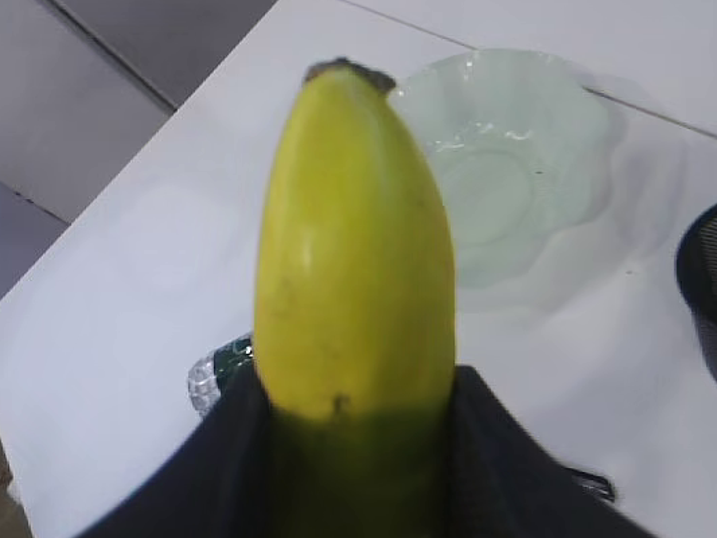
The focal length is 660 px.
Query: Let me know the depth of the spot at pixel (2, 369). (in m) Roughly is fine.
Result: About 0.76 metres from the camera.
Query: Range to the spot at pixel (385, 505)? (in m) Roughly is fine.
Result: I'd say 0.10 metres.
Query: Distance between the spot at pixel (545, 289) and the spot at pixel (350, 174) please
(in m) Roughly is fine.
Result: Roughly 0.40 metres.
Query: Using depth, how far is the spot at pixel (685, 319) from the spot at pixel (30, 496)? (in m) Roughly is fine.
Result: Close to 0.59 metres.
